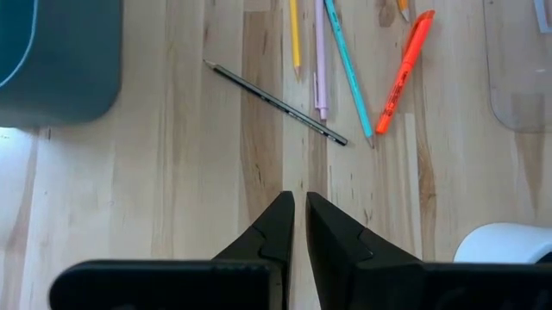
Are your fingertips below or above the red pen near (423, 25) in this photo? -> In the photo, the fingertips are below the red pen near (423, 25).
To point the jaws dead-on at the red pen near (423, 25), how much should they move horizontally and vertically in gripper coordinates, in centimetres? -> It's 13.4 centimetres right and 8.5 centimetres up.
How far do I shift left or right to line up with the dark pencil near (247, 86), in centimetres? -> Around 4.2 centimetres left.
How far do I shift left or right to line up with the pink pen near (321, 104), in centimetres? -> Around 3.3 centimetres right.
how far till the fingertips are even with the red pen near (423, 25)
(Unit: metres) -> Looks like 0.209 metres.
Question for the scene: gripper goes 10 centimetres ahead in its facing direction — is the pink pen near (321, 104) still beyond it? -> yes
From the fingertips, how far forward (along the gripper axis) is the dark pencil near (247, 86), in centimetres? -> The dark pencil near (247, 86) is 20.1 centimetres ahead.
